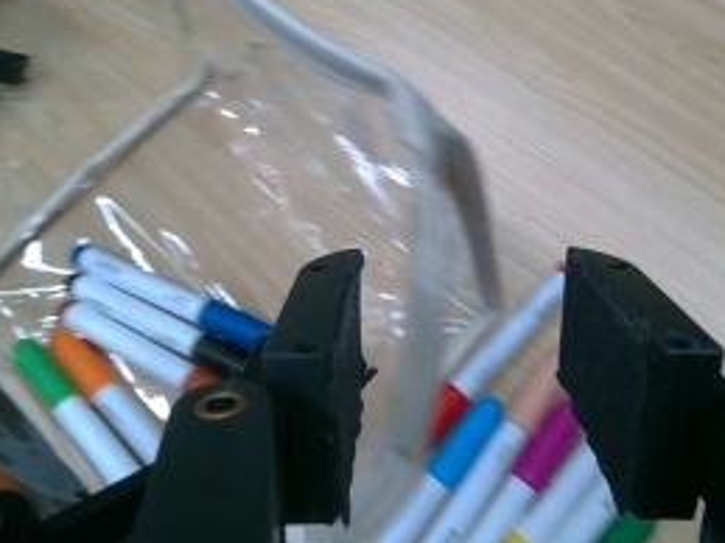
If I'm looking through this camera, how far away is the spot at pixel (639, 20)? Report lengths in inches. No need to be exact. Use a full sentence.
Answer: From the look of it, the spot at pixel (639, 20) is 15 inches from the camera.
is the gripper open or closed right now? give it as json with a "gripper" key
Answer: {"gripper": "open"}
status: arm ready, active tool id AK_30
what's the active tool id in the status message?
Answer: the active tool id is AK_30.
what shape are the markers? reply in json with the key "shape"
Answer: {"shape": "cylindrical"}
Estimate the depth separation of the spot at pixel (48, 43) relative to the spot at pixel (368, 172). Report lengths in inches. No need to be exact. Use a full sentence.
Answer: The depth gap between the spot at pixel (368, 172) and the farther spot at pixel (48, 43) is 3 inches.
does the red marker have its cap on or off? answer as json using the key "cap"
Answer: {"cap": "on"}
